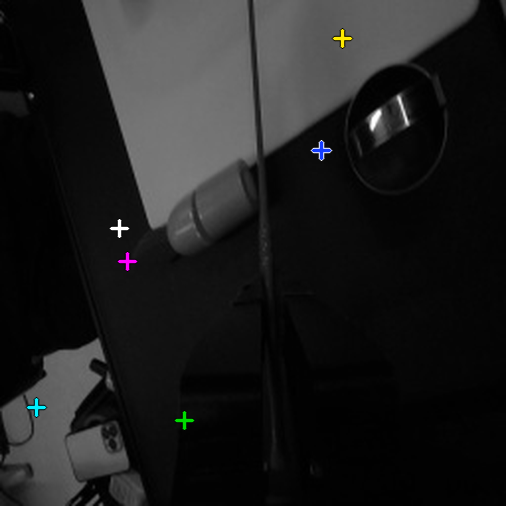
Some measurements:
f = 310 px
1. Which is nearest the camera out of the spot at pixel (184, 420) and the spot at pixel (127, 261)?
the spot at pixel (184, 420)
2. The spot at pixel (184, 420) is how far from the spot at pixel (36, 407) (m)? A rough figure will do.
around 1.71 m
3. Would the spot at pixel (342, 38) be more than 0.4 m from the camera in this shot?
no
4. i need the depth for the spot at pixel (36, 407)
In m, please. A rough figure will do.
around 1.38 m
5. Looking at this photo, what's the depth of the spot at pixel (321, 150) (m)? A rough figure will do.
around 0.22 m
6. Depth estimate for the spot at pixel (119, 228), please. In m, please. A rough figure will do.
around 0.31 m
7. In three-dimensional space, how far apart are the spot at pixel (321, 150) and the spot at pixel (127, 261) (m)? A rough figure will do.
around 0.20 m
